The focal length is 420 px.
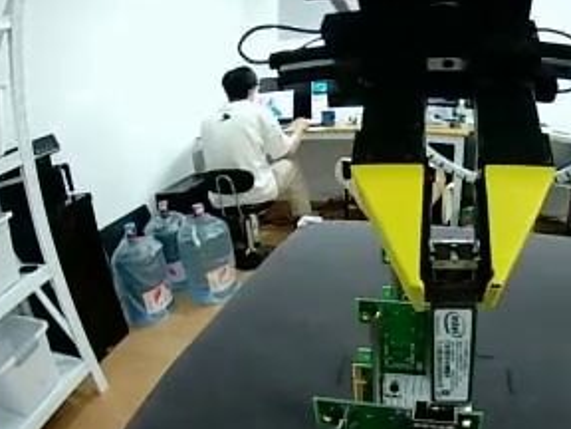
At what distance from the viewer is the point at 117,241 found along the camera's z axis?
2311 mm

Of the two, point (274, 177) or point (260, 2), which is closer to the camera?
point (274, 177)

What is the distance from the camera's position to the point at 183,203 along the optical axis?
2.37 m

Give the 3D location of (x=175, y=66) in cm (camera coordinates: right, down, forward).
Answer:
(-79.2, -102.8, 269.1)

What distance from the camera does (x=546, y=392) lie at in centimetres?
29.8

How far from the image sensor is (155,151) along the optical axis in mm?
2616

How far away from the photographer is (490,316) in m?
0.43

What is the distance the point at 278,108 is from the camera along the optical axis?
304.4 cm

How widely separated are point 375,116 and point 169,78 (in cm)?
277.6

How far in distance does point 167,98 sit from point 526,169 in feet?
9.17

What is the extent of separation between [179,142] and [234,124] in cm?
67.4

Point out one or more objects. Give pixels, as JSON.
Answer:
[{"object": "small silver optical module", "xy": [453, 322]}]

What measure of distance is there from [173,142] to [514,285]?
2.58 m

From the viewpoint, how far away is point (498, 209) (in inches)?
5.11

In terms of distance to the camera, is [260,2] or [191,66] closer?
[191,66]

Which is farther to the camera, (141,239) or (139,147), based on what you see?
(139,147)

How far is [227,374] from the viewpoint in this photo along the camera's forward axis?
401mm

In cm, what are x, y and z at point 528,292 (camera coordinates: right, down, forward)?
(31.3, 9.3, 46.8)
